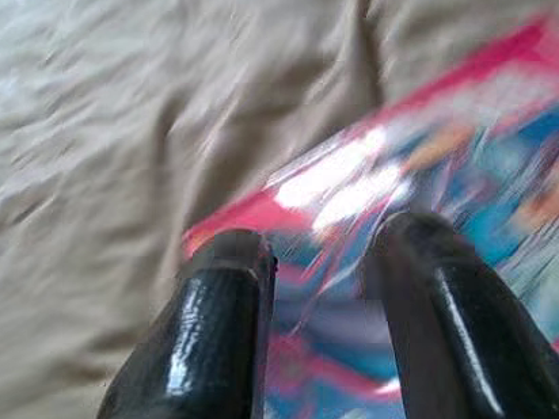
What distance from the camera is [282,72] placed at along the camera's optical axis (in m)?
0.321

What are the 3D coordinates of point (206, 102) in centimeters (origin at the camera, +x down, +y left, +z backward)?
(-6.6, 4.5, -34.2)

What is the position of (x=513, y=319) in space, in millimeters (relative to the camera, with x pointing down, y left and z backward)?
(13, -28, -63)

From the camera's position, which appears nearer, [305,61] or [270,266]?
[270,266]

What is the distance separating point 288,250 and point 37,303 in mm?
165

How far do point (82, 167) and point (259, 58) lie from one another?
138mm

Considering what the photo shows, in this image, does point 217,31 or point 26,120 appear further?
point 26,120

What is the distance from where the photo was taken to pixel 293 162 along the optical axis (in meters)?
0.276

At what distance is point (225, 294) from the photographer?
0.068m

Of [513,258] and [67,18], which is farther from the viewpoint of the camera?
[67,18]

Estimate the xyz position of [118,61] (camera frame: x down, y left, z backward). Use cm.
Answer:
(-11.3, 12.3, -43.1)

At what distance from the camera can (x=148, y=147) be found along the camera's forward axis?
347 millimetres

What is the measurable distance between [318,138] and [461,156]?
0.265 ft

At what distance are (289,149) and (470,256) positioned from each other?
215 mm

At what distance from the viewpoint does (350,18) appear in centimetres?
32.2

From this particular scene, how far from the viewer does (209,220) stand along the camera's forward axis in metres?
0.277

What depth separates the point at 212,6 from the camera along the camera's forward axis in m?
0.410

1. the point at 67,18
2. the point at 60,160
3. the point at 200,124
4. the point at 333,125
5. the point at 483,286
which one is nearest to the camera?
the point at 483,286

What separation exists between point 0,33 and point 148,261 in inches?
16.17

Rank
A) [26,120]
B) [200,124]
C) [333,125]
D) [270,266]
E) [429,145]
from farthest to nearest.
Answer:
[26,120], [200,124], [333,125], [429,145], [270,266]

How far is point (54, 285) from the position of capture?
0.318 meters

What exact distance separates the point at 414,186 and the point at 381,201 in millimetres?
15

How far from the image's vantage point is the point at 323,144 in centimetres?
27.5
